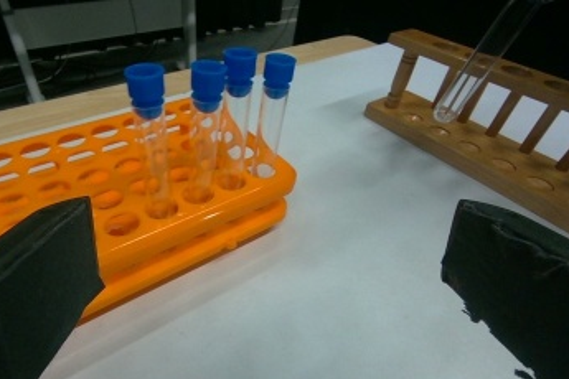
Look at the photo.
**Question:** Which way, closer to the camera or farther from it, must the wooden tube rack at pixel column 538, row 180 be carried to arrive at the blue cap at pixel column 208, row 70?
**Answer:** closer

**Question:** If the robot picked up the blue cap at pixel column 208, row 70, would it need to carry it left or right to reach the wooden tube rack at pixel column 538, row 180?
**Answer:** right

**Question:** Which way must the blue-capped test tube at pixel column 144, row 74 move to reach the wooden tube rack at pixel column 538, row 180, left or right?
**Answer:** right

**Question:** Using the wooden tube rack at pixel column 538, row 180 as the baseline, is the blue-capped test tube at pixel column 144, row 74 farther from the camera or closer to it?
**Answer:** closer

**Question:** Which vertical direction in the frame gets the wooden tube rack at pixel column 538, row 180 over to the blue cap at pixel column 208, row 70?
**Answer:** up

